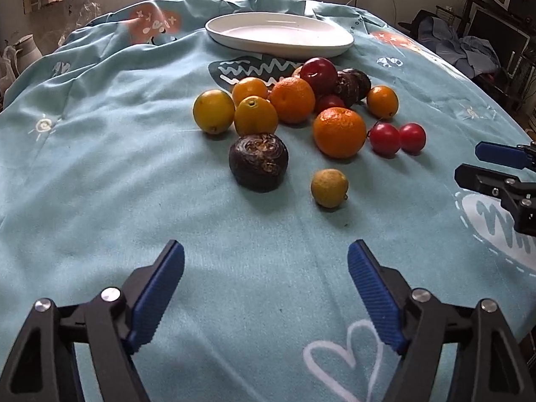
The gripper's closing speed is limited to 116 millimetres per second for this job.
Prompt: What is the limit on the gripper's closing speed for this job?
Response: The gripper's closing speed is limited to 116 millimetres per second.

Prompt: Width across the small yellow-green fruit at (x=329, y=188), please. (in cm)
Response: 2.6

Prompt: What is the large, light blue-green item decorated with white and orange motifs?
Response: It is a tablecloth.

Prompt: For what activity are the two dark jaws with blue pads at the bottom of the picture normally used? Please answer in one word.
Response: Gripping

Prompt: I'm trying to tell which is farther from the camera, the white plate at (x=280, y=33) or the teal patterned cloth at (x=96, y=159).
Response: white plate

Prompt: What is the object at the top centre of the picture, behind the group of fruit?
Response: It is a white plate.

